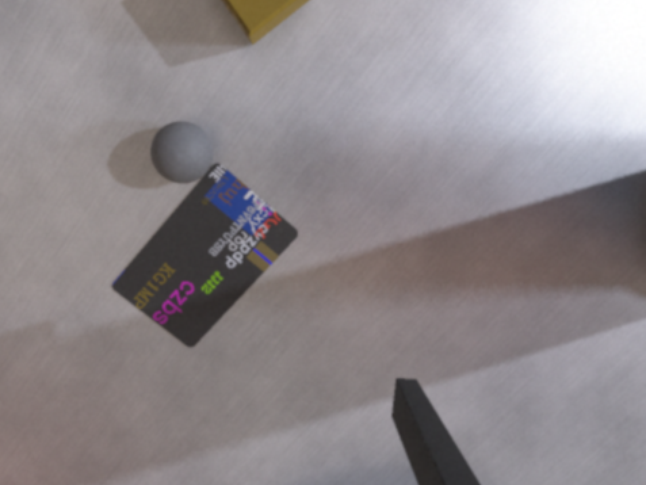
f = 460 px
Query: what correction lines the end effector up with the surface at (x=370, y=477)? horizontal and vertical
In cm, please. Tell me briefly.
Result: About 8.3 cm to the right and 14.1 cm down.
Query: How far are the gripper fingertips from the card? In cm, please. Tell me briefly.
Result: About 11.9 cm.
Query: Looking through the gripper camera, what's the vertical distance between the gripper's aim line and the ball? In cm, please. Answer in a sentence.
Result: The ball is 4.8 cm up.
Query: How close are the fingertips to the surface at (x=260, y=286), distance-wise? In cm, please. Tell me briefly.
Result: 12.3 cm.
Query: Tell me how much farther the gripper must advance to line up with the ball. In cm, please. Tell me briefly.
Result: Something like 9.3 cm.
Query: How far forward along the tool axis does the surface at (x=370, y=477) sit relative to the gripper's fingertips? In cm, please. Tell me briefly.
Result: Around 11.7 cm forward.
